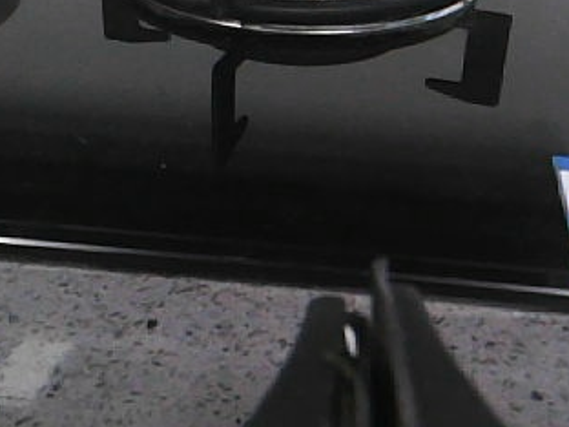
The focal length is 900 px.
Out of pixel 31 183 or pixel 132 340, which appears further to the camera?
pixel 31 183

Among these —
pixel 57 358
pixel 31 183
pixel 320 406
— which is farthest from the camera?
pixel 31 183

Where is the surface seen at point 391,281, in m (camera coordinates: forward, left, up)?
(0.234, -0.028, -0.018)

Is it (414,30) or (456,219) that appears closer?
(456,219)

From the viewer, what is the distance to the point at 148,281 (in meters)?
0.240

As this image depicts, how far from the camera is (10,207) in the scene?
0.847ft

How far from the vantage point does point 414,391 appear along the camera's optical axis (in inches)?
3.48

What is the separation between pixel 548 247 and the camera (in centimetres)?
24.3

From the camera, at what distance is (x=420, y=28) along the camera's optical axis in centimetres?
37.0

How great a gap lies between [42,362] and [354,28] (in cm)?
20.0

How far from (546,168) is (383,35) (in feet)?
0.369

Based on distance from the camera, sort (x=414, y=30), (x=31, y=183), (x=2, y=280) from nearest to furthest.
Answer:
(x=2, y=280), (x=31, y=183), (x=414, y=30)

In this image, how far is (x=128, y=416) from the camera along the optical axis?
203mm

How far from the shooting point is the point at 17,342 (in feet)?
0.726

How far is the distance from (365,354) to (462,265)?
0.481ft

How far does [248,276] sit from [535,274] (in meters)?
0.075

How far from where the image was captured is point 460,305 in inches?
9.14

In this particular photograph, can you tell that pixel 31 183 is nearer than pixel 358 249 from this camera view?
No

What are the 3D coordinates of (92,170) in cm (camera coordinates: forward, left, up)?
(27.3, 5.7, 1.3)

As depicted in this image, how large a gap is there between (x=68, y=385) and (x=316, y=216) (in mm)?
82

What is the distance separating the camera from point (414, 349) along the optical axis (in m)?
0.096

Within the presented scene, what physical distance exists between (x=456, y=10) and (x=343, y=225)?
171mm

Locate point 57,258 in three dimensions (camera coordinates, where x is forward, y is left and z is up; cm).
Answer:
(24.5, 5.9, -1.1)
